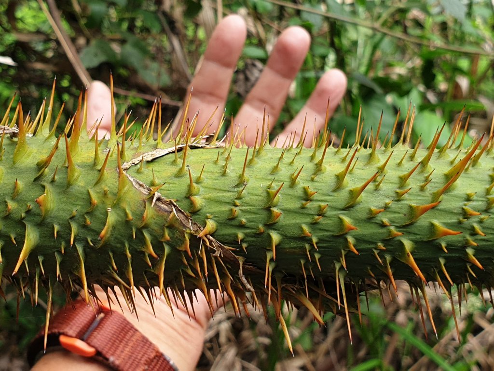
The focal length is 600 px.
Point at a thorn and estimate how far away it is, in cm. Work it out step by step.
Position in the image: (20, 137)
Opposite edges: (16, 163), (20, 101)
Span in pixels = √((20 − 16)² + (163 − 101)²) = 62 px
Physical span ≈ 2.4 cm
Depth = focal length × physical span ÷ span in pixels = 600 × 2.4 ÷ 62 = 23.2 cm
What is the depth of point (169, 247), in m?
0.237
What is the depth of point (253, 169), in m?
0.242
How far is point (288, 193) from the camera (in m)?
0.238
